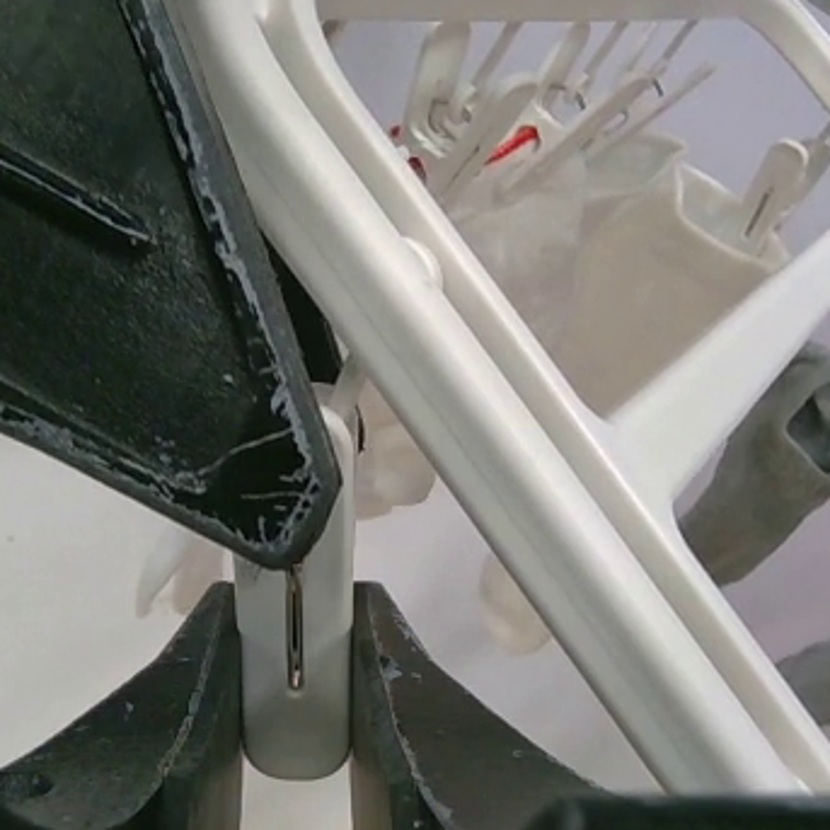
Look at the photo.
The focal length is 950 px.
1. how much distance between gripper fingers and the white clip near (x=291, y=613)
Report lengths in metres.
Approx. 0.030 m.
